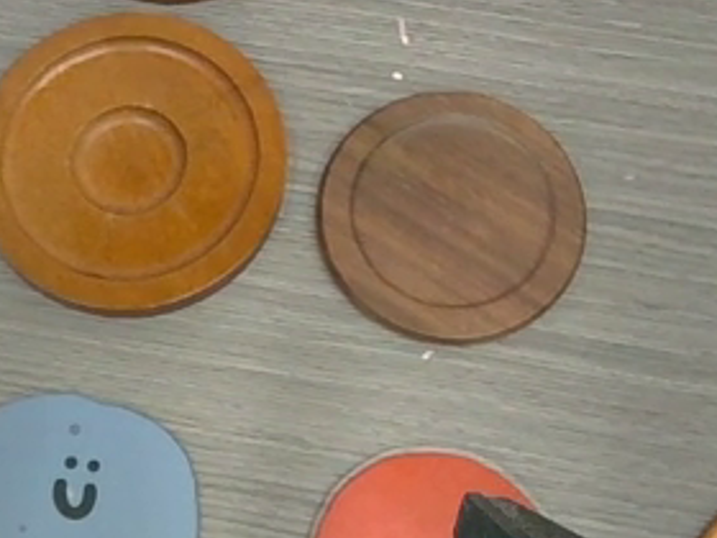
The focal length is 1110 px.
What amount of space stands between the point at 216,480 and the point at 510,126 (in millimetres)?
157

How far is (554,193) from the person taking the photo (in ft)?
1.299

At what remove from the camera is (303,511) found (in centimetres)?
35.9

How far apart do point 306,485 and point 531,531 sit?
0.792 ft

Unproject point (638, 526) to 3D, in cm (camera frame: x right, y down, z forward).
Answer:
(8.8, 8.4, 37.0)

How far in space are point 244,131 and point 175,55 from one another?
3.8cm

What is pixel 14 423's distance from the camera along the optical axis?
0.354 metres

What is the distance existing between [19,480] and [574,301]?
196 millimetres

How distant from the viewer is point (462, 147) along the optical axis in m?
0.397

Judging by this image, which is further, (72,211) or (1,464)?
(72,211)

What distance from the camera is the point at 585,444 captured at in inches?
14.83

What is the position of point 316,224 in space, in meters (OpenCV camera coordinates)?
(-0.016, -0.015, 0.387)

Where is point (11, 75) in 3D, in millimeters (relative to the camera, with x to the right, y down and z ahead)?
(-123, -69, 384)

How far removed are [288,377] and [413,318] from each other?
4.6 centimetres

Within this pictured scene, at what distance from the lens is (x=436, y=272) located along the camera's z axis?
1.256 feet

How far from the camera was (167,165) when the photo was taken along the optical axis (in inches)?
15.07

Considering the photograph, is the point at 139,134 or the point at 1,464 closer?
the point at 1,464

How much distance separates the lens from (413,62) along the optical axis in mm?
412

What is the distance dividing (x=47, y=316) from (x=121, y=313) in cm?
2.6

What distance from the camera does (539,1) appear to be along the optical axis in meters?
0.424
